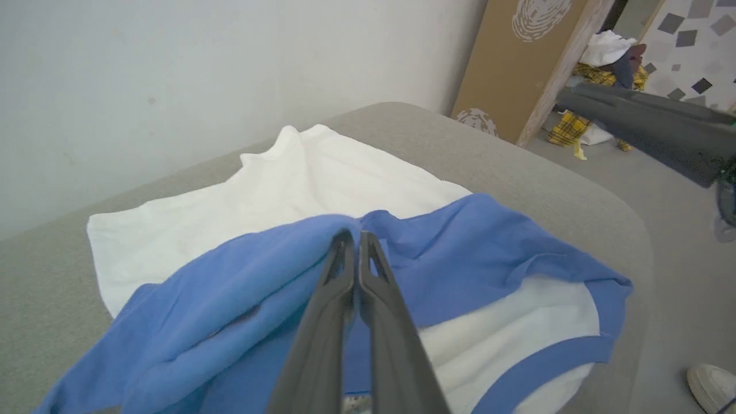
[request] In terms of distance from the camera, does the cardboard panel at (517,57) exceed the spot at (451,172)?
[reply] yes
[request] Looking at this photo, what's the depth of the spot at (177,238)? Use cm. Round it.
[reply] About 25 centimeters.
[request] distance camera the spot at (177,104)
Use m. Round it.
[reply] Its depth is about 0.42 meters.
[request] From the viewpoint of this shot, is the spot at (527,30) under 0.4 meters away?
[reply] no
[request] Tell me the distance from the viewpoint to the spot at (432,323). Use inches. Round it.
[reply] Around 8 inches.
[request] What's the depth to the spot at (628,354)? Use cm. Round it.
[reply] Roughly 22 centimeters from the viewpoint.
